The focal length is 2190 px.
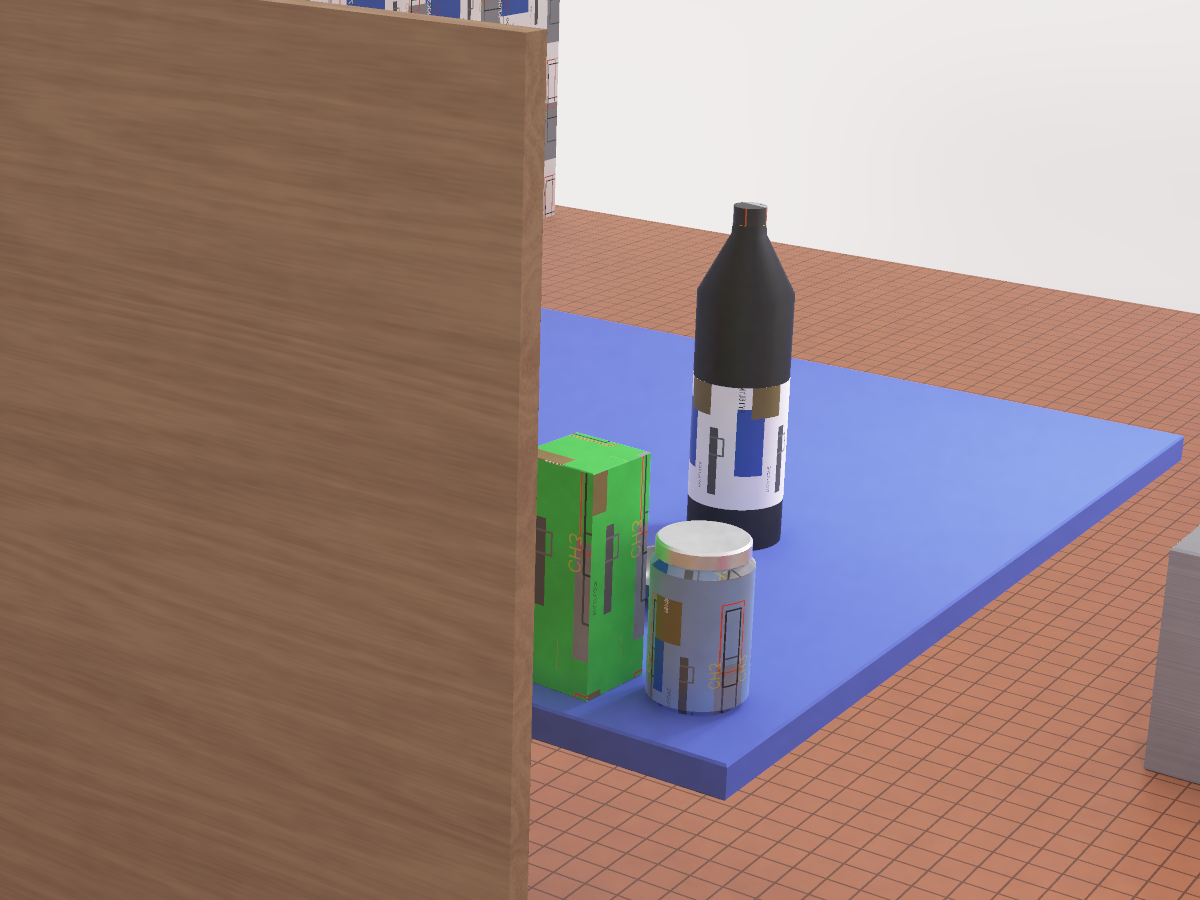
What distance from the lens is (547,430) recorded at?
231.3cm

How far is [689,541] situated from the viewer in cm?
163.7

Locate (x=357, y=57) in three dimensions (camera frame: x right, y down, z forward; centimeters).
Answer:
(-13.8, -22.3, 124.0)

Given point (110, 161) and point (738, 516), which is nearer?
point (110, 161)

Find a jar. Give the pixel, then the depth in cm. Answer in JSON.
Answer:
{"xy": [700, 617], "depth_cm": 162.6}

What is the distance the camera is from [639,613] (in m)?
1.70

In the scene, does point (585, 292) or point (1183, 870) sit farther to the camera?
point (585, 292)

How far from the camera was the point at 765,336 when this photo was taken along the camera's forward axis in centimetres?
192.9

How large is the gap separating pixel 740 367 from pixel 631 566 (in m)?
0.32

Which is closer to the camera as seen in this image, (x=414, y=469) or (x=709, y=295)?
(x=414, y=469)

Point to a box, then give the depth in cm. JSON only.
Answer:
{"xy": [590, 564], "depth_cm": 163.8}

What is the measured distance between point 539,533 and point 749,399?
1.151ft

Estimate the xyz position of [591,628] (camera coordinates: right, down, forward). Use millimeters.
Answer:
(-6, 135, 1657)

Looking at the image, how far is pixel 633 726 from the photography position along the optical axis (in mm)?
1636

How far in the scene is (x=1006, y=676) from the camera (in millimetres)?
3782

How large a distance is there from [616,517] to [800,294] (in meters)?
4.71

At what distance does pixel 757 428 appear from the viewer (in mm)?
1955

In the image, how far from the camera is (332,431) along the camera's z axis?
132.2 centimetres

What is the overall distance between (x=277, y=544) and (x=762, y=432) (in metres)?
0.69
